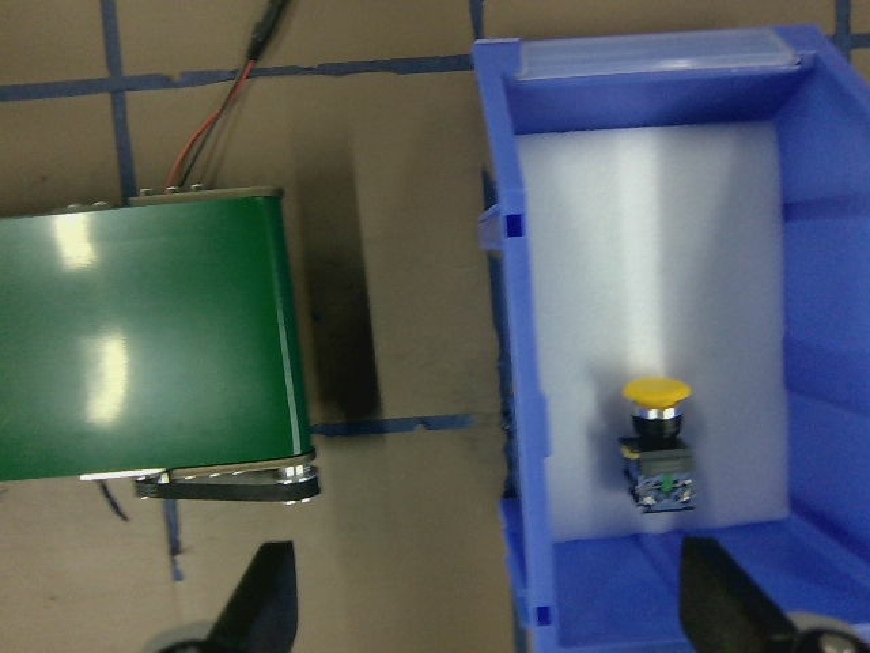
how far do I still have to push forward to be even with the yellow button at pixel 650,393
A. 4.9 cm
B. 49.8 cm
C. 10.6 cm
D. 23.0 cm
-> D.
L/R offset to the yellow button at pixel 650,393 from the tips?
A. left by 11.8 cm
B. right by 11.8 cm
-> B.
